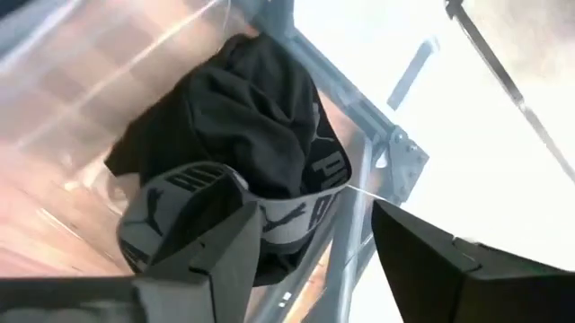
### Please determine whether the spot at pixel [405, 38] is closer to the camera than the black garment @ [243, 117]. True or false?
false

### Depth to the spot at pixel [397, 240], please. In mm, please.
Its depth is about 85 mm.

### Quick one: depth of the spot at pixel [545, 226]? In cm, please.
I'd estimate 45.7 cm.

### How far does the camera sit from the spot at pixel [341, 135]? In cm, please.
Looks like 29.6 cm.

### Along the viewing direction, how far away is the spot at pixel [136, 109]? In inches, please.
Depth: 8.6 in.

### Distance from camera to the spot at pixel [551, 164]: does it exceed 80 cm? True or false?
false

